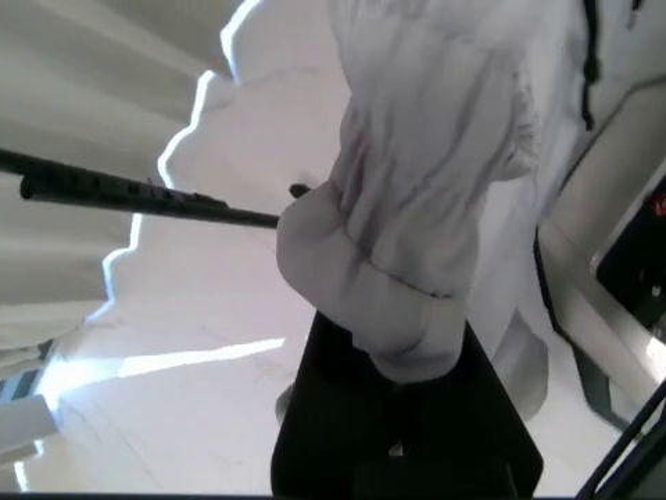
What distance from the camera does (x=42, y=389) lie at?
1583 millimetres

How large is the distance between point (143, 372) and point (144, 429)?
0.17m

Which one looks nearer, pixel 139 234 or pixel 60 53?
pixel 60 53

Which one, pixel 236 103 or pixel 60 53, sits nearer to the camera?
pixel 60 53

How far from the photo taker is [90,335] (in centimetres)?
150.8

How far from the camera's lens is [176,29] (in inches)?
44.63

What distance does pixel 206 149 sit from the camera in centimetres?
133.6

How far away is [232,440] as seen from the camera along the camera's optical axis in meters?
1.24

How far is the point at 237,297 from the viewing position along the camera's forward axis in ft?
4.11

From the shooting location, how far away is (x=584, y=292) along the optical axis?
654mm

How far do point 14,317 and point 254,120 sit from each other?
0.87 metres

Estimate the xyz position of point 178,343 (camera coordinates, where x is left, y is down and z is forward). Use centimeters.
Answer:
(45.9, 27.9, 133.9)

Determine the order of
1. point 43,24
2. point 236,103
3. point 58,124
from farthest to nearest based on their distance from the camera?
point 236,103
point 58,124
point 43,24

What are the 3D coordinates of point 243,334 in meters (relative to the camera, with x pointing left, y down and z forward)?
(0.245, 0.231, 1.239)

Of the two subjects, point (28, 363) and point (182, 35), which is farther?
point (28, 363)

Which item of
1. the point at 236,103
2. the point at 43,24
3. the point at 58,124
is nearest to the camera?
the point at 43,24

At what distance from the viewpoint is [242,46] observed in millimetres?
1276

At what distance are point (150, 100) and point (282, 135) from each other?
1.219ft

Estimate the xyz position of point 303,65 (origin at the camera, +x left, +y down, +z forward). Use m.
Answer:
(0.078, -0.488, 1.192)

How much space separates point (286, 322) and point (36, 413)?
1027mm

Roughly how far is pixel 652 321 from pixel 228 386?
1.01 m

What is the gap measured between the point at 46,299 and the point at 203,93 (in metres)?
0.75

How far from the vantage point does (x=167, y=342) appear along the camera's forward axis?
53.49 inches
